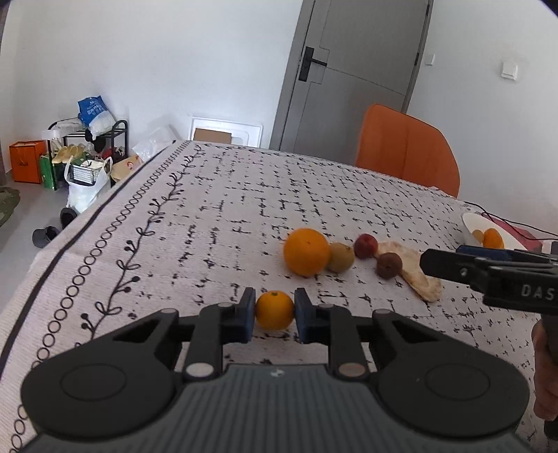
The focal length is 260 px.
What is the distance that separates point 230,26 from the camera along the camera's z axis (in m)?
1.203

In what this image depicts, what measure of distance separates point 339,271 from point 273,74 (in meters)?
1.575

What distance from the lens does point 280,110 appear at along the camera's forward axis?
1.540 meters

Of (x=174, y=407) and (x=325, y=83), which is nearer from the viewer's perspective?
(x=174, y=407)

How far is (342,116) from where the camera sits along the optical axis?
62.33 inches

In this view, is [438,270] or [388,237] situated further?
[388,237]

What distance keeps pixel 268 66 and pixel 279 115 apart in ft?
1.111

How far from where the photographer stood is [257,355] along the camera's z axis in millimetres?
146

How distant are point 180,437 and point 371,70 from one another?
1.882 m

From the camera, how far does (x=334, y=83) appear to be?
1453 mm

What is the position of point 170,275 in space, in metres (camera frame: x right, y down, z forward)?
(-0.080, 0.031, 0.181)

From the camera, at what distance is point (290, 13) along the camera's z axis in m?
1.174

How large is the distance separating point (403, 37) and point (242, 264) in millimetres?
1938

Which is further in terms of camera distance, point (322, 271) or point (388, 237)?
point (388, 237)

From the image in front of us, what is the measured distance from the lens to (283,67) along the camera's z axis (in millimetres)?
1391

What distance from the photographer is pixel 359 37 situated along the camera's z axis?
4.163 ft

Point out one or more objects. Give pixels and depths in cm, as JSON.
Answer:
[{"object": "grey panelled door", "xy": [352, 70], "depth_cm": 140.3}]

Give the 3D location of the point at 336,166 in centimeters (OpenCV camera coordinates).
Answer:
(11.6, -13.4, 49.7)
